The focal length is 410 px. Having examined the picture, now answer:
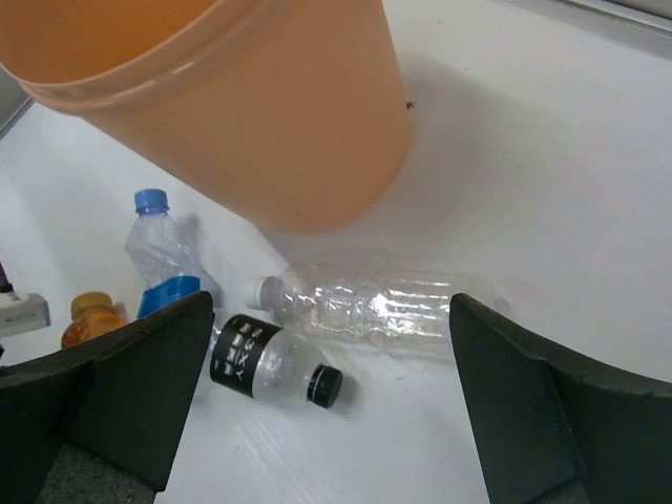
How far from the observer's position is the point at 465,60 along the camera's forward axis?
416 millimetres

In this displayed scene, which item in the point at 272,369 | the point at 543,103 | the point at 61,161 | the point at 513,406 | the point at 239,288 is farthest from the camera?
the point at 61,161

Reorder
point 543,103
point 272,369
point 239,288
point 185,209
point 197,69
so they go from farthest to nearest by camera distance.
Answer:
point 185,209 → point 239,288 → point 543,103 → point 272,369 → point 197,69

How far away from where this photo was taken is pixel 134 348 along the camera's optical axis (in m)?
0.096

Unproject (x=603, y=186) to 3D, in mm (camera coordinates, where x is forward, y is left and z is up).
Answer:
(331, -209, 51)

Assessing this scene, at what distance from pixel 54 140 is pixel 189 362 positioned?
2.198 feet

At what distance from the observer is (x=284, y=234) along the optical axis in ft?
1.387

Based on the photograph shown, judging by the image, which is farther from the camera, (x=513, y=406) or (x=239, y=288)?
(x=239, y=288)

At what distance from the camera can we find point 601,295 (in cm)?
30.6

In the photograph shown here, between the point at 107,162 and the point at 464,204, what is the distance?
48.2 centimetres

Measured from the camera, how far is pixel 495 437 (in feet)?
0.339

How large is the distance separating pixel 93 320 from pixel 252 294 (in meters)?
0.178

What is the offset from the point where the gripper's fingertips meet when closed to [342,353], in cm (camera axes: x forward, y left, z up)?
(21.1, -0.4, -7.2)

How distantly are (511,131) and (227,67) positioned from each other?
0.271 meters

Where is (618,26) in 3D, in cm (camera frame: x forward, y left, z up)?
(37.2, -25.0, 20.3)

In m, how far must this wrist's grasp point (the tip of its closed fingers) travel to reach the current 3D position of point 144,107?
0.146

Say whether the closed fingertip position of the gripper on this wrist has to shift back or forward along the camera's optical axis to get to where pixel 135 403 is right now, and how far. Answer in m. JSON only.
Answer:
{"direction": "back", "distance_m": 0.053}

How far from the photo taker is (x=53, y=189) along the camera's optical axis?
1.924ft

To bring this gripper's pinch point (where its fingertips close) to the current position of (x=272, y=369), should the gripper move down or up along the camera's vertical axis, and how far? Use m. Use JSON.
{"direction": "down", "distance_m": 0.075}

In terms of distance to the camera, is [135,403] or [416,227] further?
[416,227]

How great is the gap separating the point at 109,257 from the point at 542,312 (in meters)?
0.478

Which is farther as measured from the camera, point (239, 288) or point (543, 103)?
point (239, 288)

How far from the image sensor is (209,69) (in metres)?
0.202

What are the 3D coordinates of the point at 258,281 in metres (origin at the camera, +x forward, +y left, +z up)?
(0.387, 0.081, -0.031)

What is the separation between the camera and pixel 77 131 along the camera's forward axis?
0.612 m

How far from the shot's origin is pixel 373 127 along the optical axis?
1.045 feet

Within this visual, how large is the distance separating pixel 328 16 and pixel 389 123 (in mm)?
128
